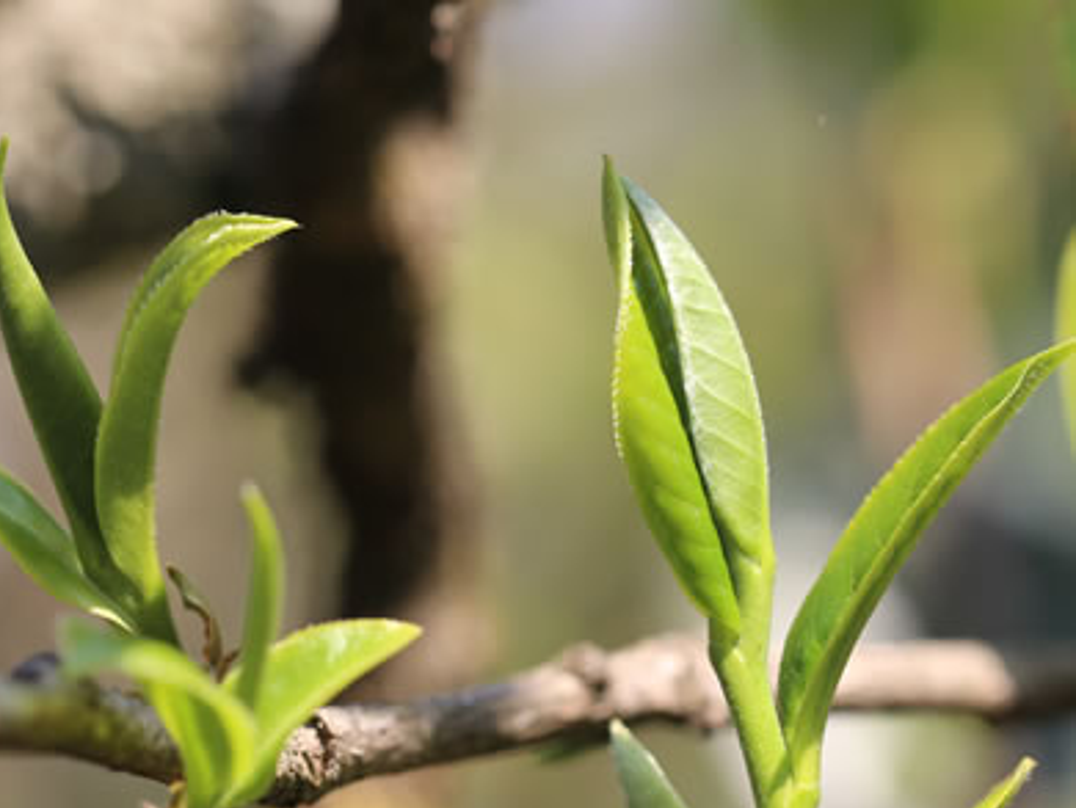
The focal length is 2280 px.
The depth at the dark green leaf at pixel (45,379) is 15.3 centimetres.
The estimated depth of the unfurling leaf at pixel (685,409) from the camera is 15.4 centimetres.
A straight line from the unfurling leaf at pixel (685,409) to the dark green leaf at pixel (45,379) would be 4.3 centimetres long.
Seen from the camera, point (440,732) lies at a depth of 17.2 centimetres.
From where the picture was taken, point (649,359) is about 15.4 centimetres away.
